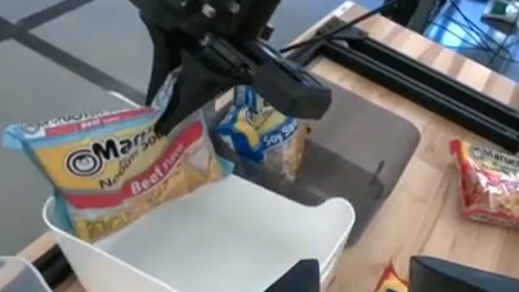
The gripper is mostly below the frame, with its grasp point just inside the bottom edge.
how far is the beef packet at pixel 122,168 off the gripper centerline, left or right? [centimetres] 14.9 to the left
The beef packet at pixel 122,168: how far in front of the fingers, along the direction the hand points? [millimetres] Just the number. 237
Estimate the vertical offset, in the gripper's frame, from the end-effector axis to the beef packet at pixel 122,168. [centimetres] 4.5 down
